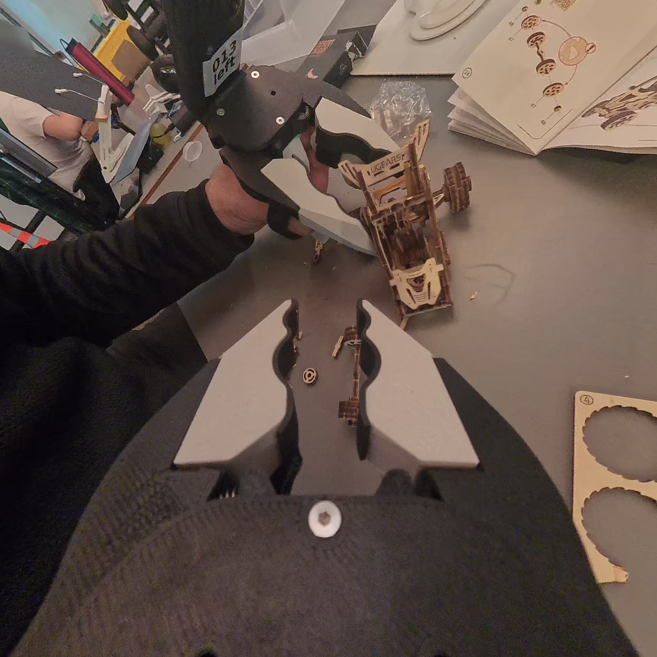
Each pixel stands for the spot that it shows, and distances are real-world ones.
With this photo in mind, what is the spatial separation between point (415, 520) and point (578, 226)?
210mm

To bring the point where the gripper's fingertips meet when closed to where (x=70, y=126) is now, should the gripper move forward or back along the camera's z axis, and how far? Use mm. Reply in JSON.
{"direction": "forward", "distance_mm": 1261}

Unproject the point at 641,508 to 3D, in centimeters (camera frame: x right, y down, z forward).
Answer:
(13.6, 7.8, 12.0)

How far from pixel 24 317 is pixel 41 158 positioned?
1.651 meters

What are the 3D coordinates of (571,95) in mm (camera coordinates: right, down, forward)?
(170, -163, 193)

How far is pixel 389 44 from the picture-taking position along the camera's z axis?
0.343 meters

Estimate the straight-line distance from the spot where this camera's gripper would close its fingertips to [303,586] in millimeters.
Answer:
123

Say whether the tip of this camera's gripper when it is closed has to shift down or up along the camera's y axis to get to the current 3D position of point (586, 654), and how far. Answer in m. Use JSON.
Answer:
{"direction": "down", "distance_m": 0.058}

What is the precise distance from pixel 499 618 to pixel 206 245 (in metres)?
0.311

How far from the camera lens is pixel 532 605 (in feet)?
0.132

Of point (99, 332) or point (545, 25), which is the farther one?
point (99, 332)

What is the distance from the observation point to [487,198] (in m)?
0.209

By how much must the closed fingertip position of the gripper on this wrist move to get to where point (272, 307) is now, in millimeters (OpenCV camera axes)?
(-59, -7, 135)

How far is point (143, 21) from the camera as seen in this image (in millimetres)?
894

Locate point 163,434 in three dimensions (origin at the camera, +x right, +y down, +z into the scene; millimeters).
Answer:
(-41, 26, 68)

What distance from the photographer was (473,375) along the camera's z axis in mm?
172

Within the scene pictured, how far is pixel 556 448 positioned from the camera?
0.141 metres

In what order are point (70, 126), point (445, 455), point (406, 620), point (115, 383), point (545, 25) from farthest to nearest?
point (70, 126) > point (115, 383) > point (545, 25) > point (445, 455) > point (406, 620)

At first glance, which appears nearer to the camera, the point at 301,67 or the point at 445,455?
the point at 445,455

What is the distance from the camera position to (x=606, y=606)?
0.043 metres

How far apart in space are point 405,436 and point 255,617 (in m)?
0.044

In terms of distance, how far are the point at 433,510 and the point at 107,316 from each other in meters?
0.381

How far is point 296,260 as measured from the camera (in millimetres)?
295

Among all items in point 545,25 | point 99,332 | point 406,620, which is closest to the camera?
point 406,620

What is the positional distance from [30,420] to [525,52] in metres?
0.427

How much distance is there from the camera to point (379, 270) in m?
0.236

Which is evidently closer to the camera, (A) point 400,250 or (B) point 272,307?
(A) point 400,250
